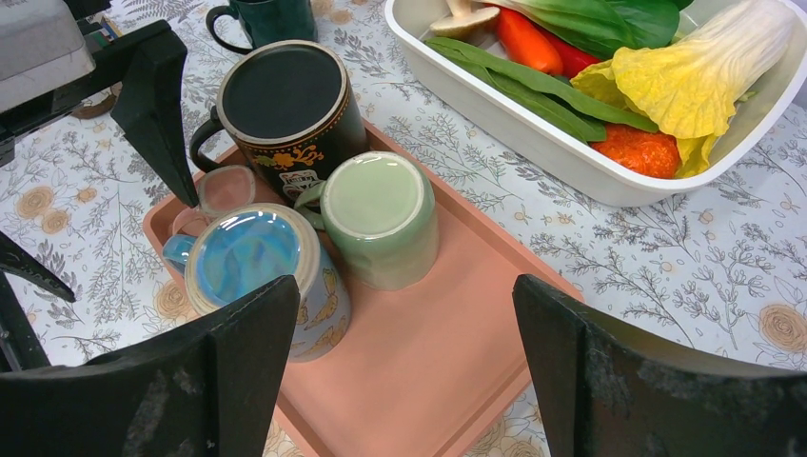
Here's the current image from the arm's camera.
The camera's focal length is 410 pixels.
Tell me which is farther from the gripper's fingertips, the black patterned mug at (286, 113) or the green mug at (276, 19).
=> green mug
The spot occupied by the tray at (404, 394) is where the green mug at (276, 19) needs to end up; what move in the camera's left/right, up/down and forward/back directions gets it there? Give it in cm. Roughly is fine. Use signs: + is right and up and forward.
=> 14, -36, -13
